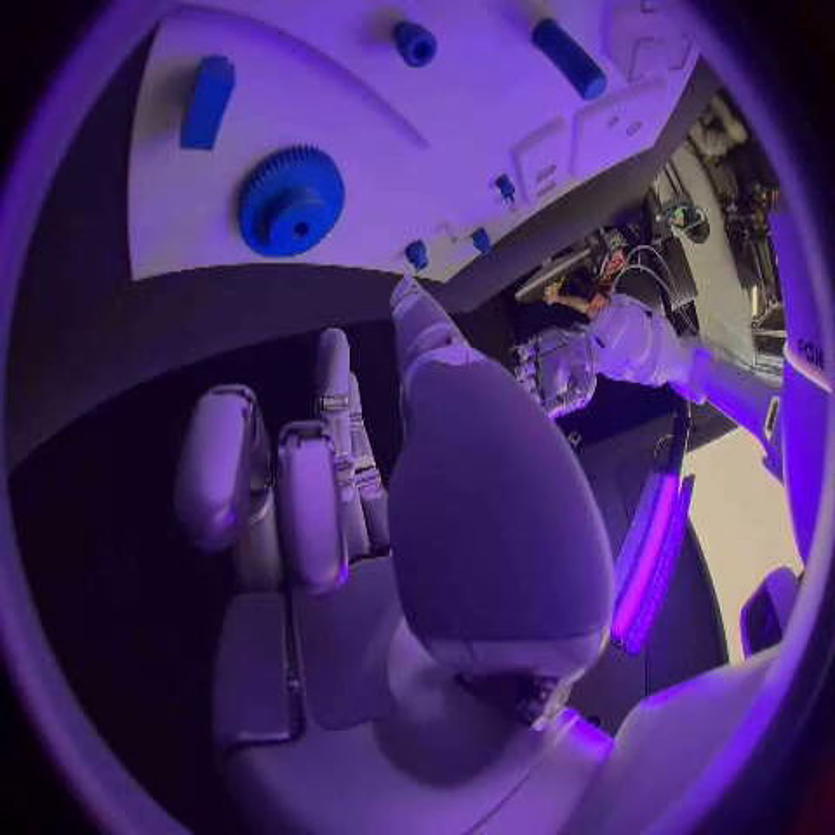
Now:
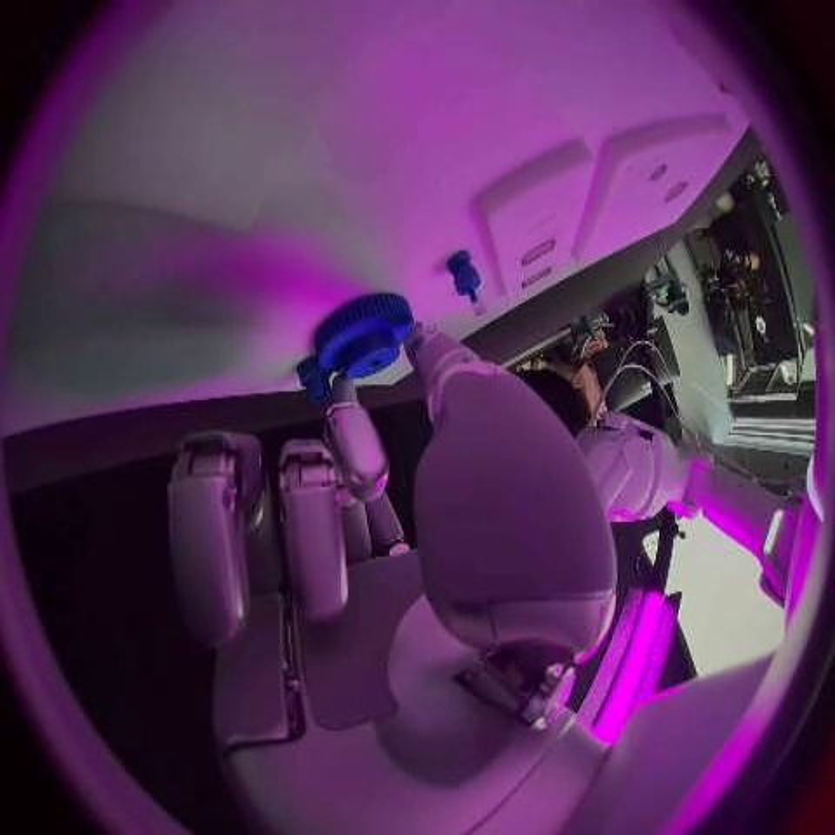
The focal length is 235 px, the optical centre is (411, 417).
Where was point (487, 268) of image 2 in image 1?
[518, 185]
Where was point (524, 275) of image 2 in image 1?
[539, 188]
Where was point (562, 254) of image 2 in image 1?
[562, 174]
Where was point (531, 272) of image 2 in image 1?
[543, 186]
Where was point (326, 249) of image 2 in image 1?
[449, 171]
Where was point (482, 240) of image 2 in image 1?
[515, 169]
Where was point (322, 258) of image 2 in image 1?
[446, 175]
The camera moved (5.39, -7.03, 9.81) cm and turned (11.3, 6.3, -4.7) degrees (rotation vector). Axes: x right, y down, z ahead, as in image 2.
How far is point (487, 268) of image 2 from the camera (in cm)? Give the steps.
Same point in image 1: (518, 185)
Lens distortion: too large to triangulate
Depth by eye: about 12.7 cm
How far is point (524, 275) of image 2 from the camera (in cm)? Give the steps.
Same point in image 1: (539, 188)
Lens distortion: too large to triangulate
Depth by eye: about 14.1 cm
